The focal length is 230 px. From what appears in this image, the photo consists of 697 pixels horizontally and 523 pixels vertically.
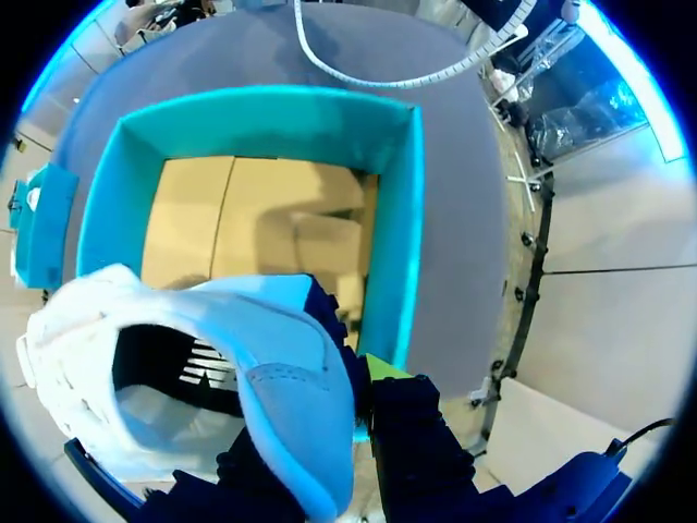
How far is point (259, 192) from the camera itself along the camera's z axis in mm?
286

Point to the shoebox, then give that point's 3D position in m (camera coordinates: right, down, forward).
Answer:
[403, 218], at (0.047, -0.040, 0.184)

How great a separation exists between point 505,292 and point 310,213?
1377mm

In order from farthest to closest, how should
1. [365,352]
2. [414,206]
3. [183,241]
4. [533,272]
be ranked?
1. [533,272]
2. [183,241]
3. [365,352]
4. [414,206]

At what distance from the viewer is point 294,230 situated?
28.9 cm

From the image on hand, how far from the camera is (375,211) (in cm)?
30.1

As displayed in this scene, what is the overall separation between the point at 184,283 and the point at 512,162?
6.273 feet

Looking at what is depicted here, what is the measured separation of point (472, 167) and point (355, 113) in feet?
0.828

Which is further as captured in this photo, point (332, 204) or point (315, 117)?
point (332, 204)

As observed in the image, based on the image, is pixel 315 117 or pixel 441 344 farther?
pixel 441 344

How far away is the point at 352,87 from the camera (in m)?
0.314

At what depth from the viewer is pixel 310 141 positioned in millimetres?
243

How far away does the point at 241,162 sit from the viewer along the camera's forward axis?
0.935 ft

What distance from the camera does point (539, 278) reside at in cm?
109.8

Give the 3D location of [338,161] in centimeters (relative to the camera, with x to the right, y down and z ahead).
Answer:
(-1.1, -14.0, 28.6)

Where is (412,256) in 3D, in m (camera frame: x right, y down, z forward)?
(0.047, -0.007, 0.162)

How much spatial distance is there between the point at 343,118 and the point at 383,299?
0.183 meters

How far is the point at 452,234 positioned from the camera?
31.7 centimetres
